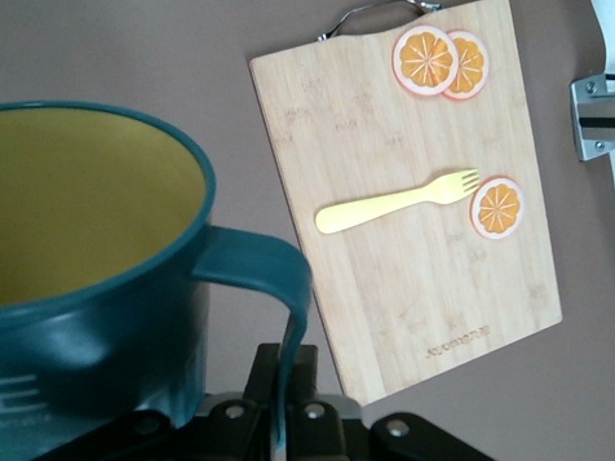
Input: Depth check: is the cup at column 56, row 276 in front of the surface at column 26, row 22 from the camera's point of view? Answer yes or no.
Output: yes
Input: is the camera less than 0.9 metres away from the surface at column 392, row 87
Answer yes or no.
Output: yes
Input: How far away does the surface at column 514, row 376 sit from the point where this was shot?
Output: The estimated depth of the surface at column 514, row 376 from the camera is 0.536 metres.
Input: Find the distance between the surface at column 604, row 40 and the camera.
Output: The distance from the camera to the surface at column 604, row 40 is 0.488 metres.
Input: Kindly provide the distance between the surface at column 70, row 172 and the cup at column 56, row 276.
Output: The real-world distance between the surface at column 70, row 172 and the cup at column 56, row 276 is approximately 0.039 metres.
Input: Please identify which of the surface at column 30, row 280 and the surface at column 127, row 366 is nearest the camera.
Output: Of the surface at column 30, row 280 and the surface at column 127, row 366, nearest the camera position is the surface at column 127, row 366.
Input: Checking: how far is the surface at column 604, row 40 from the surface at column 514, row 376?
Output: Straight-line distance, the surface at column 604, row 40 to the surface at column 514, row 376: 0.360 metres.
